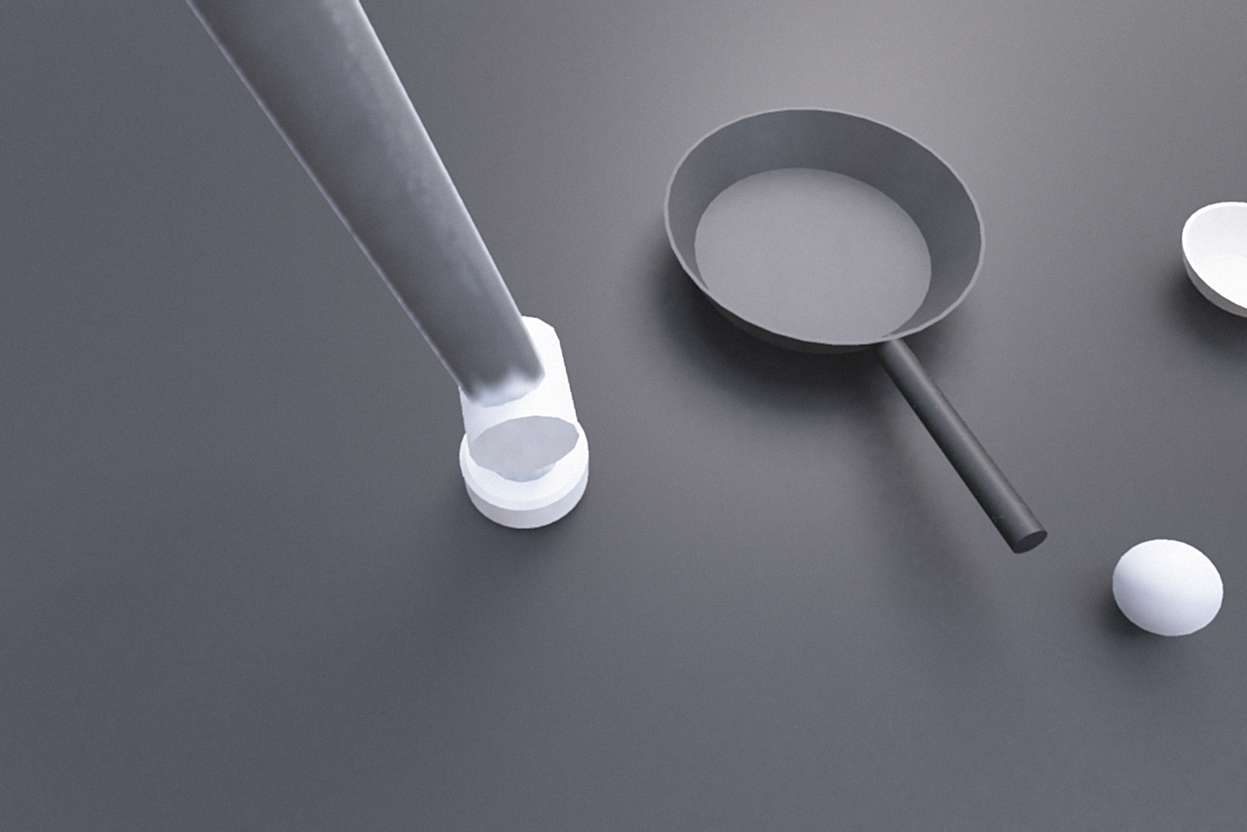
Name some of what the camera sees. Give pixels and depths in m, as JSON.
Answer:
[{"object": "pan", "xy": [841, 256], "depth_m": 0.706}]

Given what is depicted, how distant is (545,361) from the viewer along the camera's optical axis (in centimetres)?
50.2

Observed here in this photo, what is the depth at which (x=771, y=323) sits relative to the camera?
0.669m

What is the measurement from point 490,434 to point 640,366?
7.59 inches

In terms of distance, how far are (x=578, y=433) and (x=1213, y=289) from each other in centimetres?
49.7

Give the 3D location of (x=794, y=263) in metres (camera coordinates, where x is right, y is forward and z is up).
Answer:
(0.134, 0.701, 0.119)

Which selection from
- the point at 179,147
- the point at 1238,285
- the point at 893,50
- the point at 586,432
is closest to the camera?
the point at 586,432

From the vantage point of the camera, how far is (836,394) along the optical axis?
64.3 centimetres

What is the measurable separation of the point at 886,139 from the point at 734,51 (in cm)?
19.5

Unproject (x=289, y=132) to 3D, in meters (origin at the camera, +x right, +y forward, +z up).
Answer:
(-0.117, 0.314, 0.099)

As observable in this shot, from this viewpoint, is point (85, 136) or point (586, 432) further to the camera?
point (85, 136)

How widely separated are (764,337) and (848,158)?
0.202 m

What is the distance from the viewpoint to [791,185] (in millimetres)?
745

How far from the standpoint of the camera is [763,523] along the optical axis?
0.589 m

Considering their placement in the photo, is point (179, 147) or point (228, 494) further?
point (179, 147)

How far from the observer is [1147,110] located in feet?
2.660

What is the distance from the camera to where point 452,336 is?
0.423 meters

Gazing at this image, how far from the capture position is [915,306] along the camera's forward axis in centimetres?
68.1
